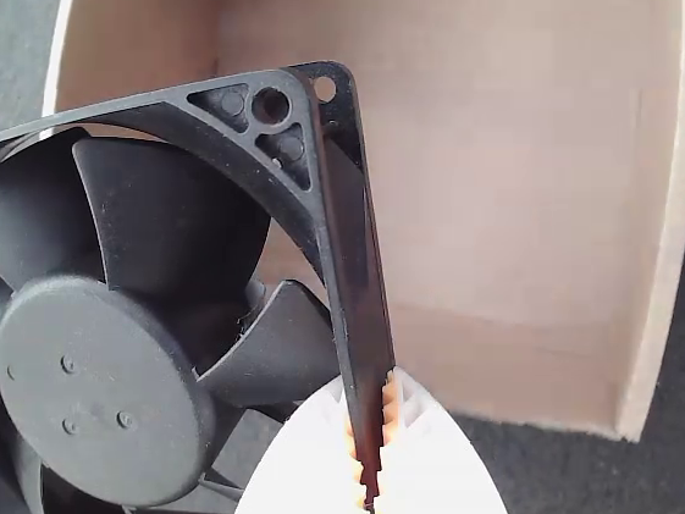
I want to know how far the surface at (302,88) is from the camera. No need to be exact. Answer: Approximately 10 centimeters.
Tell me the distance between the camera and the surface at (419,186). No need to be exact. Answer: Approximately 23 centimeters.
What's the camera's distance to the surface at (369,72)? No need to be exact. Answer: Approximately 24 centimeters.
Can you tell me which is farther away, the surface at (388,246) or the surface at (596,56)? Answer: The surface at (388,246).
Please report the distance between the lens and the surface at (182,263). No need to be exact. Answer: Approximately 14 centimeters.
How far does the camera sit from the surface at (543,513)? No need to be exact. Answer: Approximately 23 centimeters.
